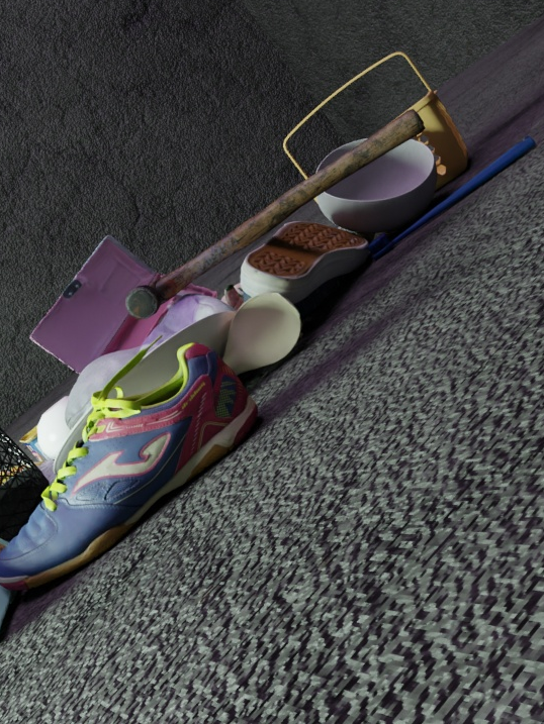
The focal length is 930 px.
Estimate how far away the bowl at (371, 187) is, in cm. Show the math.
Opposite edges: (316, 171), (435, 171)
Physical span ~ 13.5 cm
Apparent span = 435 - 316 = 119 px
Distance from the camera = focal length * physical span / apparent span = 930 * 13.5 / 119 = 105.5 cm
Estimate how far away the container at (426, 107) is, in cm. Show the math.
Opposite edges: (302, 178), (431, 86)
Physical span ~ 19.6 cm
Apparent span = sqrt((431 - 302)**2 + (178 - 86)**2) = 158 px
Distance from the camera = focal length * physical span / apparent span = 930 * 19.6 / 158 = 115.4 cm
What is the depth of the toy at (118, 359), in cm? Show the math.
Opposite edges: (64, 415), (220, 299)
Physical span ~ 20.5 cm
Apparent span = sqrt((220 - 64)**2 + (415 - 299)**2) = 194 px
Distance from the camera = focal length * physical span / apparent span = 930 * 20.5 / 194 = 98.3 cm
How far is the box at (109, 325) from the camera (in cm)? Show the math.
Opposite edges: (30, 338), (216, 294)
Physical span ~ 23.8 cm
Apparent span = sqrt((216 - 30)**2 + (338 - 294)**2) = 191 px
Distance from the camera = focal length * physical span / apparent span = 930 * 23.8 / 191 = 115.9 cm
